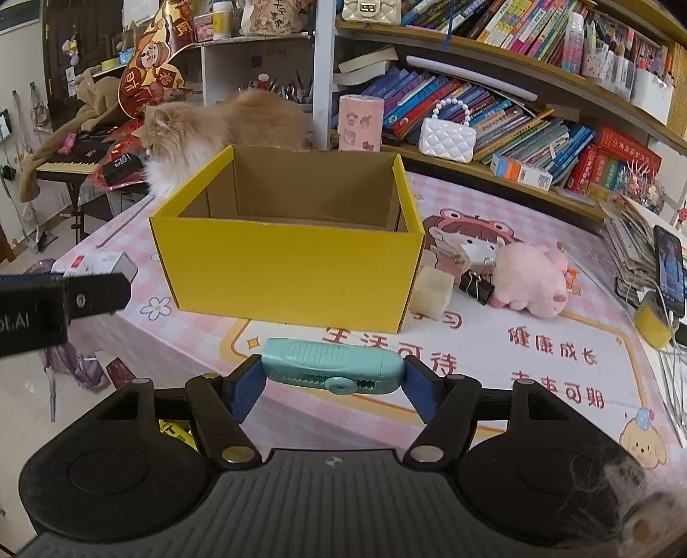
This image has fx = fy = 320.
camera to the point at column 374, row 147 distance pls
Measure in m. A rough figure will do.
0.59 meters
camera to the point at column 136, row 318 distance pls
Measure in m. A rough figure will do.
0.31 meters
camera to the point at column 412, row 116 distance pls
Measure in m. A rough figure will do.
0.67 meters
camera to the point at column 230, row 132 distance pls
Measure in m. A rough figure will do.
0.53 meters
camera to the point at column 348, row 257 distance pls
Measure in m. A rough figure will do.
0.26 meters
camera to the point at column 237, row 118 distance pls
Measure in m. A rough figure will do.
0.55 meters
